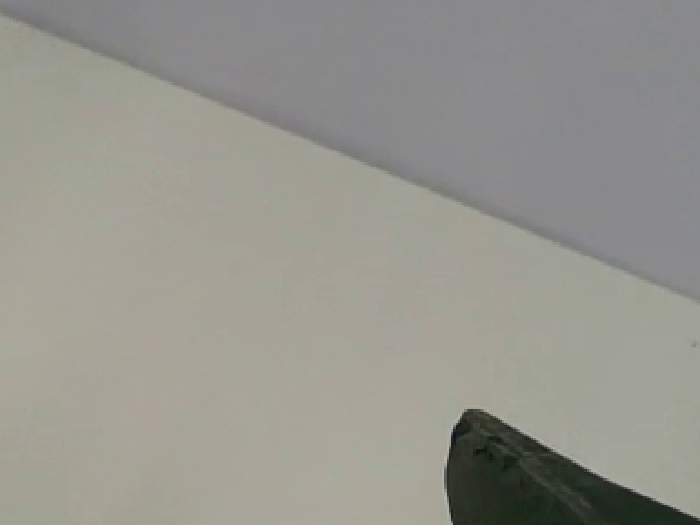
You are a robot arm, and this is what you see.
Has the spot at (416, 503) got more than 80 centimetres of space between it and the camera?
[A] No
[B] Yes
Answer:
A
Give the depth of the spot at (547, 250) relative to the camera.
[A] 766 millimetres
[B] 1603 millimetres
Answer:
A
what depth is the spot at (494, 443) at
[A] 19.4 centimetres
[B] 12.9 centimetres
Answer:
B
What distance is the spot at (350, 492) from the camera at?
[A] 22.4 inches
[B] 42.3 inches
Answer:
A
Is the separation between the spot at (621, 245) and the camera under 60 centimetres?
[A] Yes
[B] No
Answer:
B
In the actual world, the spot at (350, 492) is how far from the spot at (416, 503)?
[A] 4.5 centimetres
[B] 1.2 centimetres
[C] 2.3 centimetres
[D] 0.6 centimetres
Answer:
A
